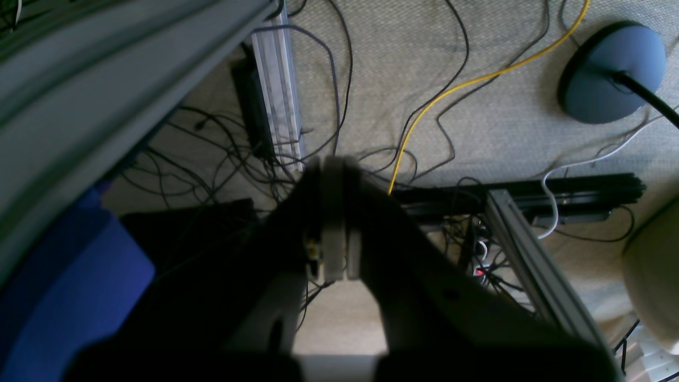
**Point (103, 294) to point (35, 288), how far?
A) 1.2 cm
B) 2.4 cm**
B) 2.4 cm

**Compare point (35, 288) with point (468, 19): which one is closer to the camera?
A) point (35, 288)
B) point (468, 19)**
A) point (35, 288)

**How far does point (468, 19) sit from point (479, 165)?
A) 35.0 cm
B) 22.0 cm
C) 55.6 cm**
A) 35.0 cm

